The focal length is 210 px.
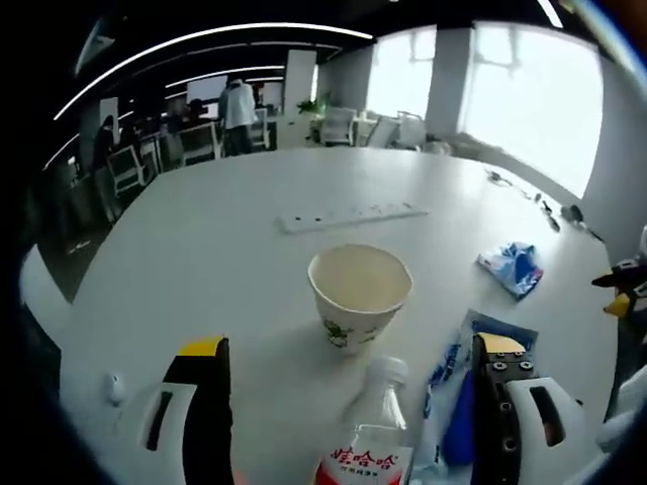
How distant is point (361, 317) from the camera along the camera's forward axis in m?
0.127

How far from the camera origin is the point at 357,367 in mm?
169

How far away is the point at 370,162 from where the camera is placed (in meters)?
0.716

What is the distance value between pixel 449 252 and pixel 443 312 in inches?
5.22

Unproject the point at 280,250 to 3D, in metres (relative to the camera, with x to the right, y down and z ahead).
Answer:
(-0.088, 0.002, 0.288)

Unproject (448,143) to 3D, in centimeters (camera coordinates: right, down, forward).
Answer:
(106.7, -107.7, 182.6)

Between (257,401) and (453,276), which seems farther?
(453,276)

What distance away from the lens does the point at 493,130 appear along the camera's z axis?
1.743m

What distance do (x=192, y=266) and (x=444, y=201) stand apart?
54.9 cm

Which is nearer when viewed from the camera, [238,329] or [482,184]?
[238,329]

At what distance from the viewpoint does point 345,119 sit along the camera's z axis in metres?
2.719

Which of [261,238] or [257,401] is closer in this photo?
[257,401]

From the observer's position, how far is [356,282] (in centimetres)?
17.9

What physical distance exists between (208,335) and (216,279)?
81 mm

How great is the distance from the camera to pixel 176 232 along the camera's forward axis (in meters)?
0.297

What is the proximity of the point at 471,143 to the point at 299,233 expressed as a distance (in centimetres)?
261.2

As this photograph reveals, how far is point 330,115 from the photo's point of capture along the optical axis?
261.0 cm
